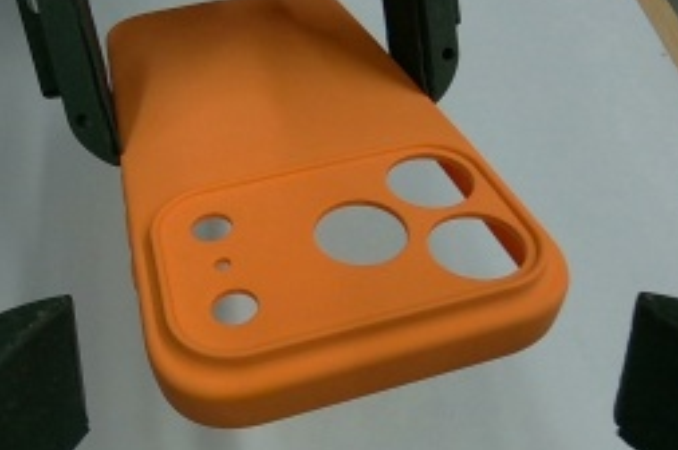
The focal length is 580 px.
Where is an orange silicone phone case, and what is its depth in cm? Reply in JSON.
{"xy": [274, 113], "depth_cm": 14.1}
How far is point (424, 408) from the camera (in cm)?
24.0
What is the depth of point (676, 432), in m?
0.08
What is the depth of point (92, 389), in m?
0.20
